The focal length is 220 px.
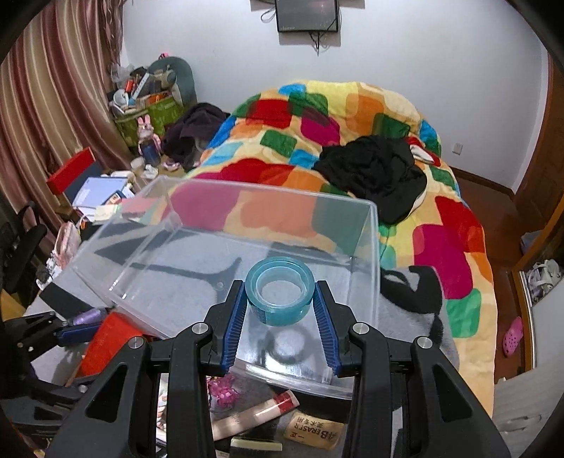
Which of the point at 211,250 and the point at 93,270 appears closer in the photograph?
the point at 93,270

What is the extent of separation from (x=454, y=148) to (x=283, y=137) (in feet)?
5.313

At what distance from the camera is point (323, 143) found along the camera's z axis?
0.648 meters

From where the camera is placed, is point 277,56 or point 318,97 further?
point 277,56

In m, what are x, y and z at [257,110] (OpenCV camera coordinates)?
(-0.068, -0.426, 0.664)

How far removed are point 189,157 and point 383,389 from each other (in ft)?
3.306

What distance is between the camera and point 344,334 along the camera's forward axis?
0.241 ft

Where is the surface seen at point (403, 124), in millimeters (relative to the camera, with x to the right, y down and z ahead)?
(447, -388, 604)

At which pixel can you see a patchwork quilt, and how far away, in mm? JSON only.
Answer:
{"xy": [320, 128], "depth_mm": 647}

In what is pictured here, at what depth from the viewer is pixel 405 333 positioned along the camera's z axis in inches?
6.28

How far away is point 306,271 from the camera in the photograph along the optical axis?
0.122 m

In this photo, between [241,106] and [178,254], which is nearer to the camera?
[178,254]

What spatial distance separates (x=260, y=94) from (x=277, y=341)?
814mm

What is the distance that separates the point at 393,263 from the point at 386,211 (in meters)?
0.138

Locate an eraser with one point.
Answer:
[314, 435]

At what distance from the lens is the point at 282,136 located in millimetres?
622

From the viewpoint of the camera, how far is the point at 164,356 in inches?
2.46

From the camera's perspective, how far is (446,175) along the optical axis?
0.513 meters

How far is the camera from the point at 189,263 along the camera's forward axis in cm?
23.7
